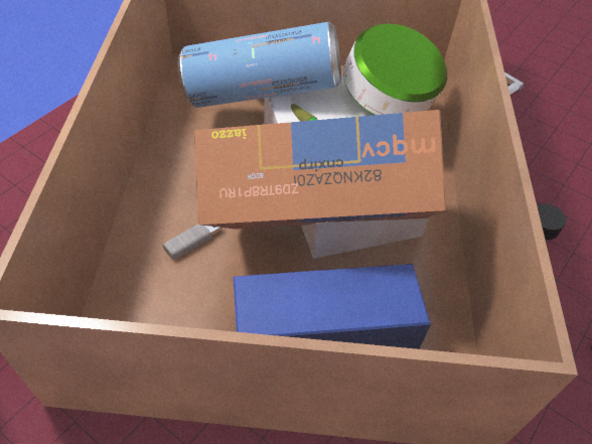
Please determine whether the can at (395, 70) is closer to the camera than pixel (437, 380). -> No
Distance of the can at (395, 70) relative to the block at (335, 305)? Report lengths in centimeters. -> Around 22.0 centimetres.
Which is farther from the spot the photo was taken from, pixel (234, 233) or the block at (335, 305)? -> Pixel (234, 233), it's more distant.
Is pixel (156, 211) nearer to the point the photo was taken from than pixel (353, 17)? -> Yes
What's the spatial distance between pixel (234, 233) and pixel (353, 17)? Report lengths in centimeters. -> Around 26.0 centimetres, point to point.
farther from camera: pixel (341, 56) or pixel (312, 98)? -> Farther: pixel (341, 56)
